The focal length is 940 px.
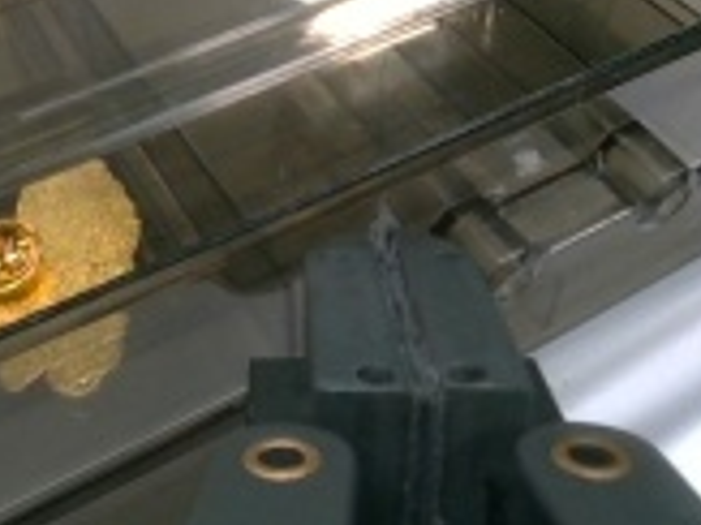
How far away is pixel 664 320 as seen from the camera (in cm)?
21.6

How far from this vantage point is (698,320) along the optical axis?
216 mm

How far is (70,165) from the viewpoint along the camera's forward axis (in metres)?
0.10

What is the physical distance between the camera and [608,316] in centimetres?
21.6

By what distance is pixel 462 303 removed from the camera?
3.66 inches

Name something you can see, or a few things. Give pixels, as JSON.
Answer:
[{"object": "gold irregular card", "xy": [19, 256]}, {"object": "box", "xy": [19, 15]}]
